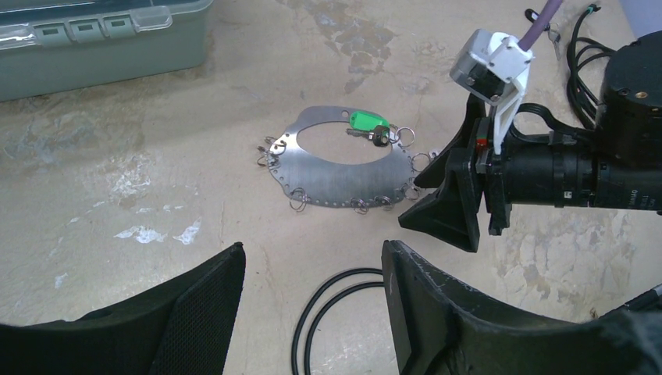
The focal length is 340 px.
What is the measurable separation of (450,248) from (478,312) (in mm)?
336

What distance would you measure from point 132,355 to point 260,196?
0.945 feet

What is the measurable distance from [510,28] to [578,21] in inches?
4.97

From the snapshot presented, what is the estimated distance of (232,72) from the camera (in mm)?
364

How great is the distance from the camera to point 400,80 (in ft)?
1.40

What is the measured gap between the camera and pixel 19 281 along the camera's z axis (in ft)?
0.90

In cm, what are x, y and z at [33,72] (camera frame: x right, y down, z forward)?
(-23.9, -9.3, 26.3)

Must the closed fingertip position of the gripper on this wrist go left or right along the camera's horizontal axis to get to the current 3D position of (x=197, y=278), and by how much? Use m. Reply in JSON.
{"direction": "left", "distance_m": 0.034}

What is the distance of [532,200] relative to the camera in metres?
0.26

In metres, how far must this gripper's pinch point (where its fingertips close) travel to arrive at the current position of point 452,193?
0.17

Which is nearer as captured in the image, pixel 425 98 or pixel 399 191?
pixel 399 191

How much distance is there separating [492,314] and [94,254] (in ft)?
1.09

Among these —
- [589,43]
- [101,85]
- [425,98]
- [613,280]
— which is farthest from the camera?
[589,43]

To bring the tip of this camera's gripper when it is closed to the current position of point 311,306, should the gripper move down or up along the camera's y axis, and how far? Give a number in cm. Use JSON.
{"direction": "down", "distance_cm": 9.2}

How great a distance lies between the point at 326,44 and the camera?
40.6 centimetres

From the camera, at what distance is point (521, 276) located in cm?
41.7

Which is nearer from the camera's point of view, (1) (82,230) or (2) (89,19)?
(2) (89,19)

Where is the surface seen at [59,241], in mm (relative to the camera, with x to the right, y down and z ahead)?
(-241, 44, 289)

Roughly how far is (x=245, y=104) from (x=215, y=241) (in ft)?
0.49

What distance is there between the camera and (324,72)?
39.7cm

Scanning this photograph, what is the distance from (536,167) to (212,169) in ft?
0.94

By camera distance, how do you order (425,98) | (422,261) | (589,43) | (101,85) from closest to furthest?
1. (422,261)
2. (101,85)
3. (425,98)
4. (589,43)

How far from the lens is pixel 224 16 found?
37.6 centimetres

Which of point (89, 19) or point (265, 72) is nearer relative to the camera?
point (89, 19)

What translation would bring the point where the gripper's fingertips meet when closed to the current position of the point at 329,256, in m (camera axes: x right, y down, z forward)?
(0.001, 0.045, 0.205)

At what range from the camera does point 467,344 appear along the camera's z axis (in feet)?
0.21

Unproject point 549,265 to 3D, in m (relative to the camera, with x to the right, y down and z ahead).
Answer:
(0.279, 0.097, 0.433)
